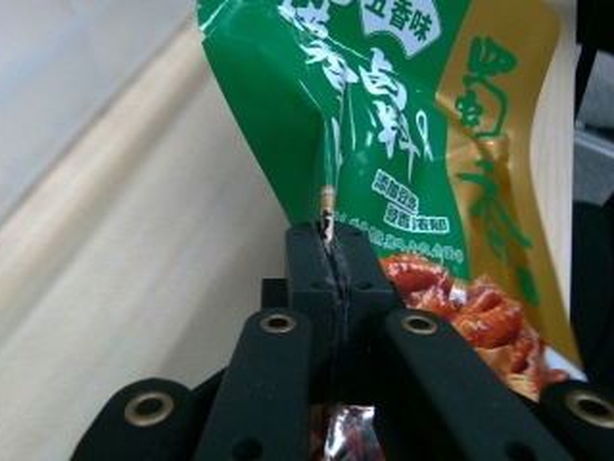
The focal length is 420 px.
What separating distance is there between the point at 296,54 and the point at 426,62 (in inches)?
2.46

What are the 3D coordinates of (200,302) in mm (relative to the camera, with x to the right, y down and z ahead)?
(-38, 25, 146)

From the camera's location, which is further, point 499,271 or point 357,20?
point 499,271

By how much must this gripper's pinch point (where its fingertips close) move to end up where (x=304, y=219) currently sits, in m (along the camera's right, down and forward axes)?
(-0.005, -0.011, 0.016)

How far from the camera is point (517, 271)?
16.7cm

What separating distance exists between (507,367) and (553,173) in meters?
0.148

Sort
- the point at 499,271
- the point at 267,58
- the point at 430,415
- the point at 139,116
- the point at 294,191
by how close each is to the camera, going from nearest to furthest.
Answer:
the point at 430,415, the point at 267,58, the point at 294,191, the point at 499,271, the point at 139,116

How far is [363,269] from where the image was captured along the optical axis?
8.5 cm

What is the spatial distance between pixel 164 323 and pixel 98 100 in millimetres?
110

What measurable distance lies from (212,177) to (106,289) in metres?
0.062

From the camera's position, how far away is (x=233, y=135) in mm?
189

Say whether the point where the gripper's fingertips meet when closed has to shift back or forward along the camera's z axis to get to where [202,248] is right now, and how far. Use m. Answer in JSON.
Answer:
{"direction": "forward", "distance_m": 0.043}

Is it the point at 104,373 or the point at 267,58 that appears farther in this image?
the point at 104,373

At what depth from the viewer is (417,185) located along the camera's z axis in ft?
0.447

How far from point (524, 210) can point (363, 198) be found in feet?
0.304

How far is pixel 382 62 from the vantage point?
0.449 feet

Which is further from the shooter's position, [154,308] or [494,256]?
[494,256]

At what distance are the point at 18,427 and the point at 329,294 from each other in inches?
4.17

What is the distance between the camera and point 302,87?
4.10 inches

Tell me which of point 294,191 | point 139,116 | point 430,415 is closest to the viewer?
point 430,415

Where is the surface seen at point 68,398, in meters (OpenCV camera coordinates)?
(-0.073, 0.051, 0.122)

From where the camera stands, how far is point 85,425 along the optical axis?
119mm

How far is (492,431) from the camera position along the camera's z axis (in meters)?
0.050

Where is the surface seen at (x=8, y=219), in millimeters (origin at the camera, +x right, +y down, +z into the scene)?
(-110, -4, 147)

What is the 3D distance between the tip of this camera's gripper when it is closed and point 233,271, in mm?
52

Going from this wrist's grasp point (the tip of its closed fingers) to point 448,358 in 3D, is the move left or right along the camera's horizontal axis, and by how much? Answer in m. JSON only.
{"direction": "right", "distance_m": 0.017}

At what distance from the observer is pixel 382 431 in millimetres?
75
